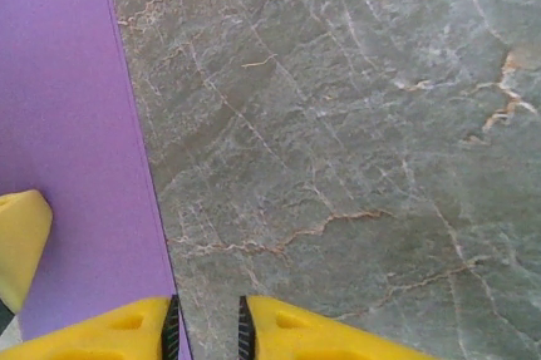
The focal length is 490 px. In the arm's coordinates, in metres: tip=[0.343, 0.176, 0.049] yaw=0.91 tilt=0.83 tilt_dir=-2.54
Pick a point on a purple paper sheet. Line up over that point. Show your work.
Purple paper sheet: pixel (57, 119)
Going straight down, the gripper lands at: (308, 264)
Gap right in the picture ≈ -0.107 m
Gap up in the picture ≈ 0.021 m
Picture right, in the arm's axes = (cos(yaw), sin(yaw)) = (cos(0.91), sin(0.91)) = (0.614, 0.790)
Picture up, in the arm's axes = (-sin(yaw), cos(yaw)) = (-0.790, 0.614)
Move = gap right × picture right + gap up × picture up = -0.107 × (0.614, 0.790) + 0.021 × (-0.790, 0.614) = (-0.082, -0.072) m
New position = tip + move = (0.343, 0.176) + (-0.082, -0.072) = (0.261, 0.104) m
Distance to move = √((-0.082)² + (-0.072)²) = 0.109 m
Already lined up (within 0.02 m)? 0.109 ≥ 0.02, so no
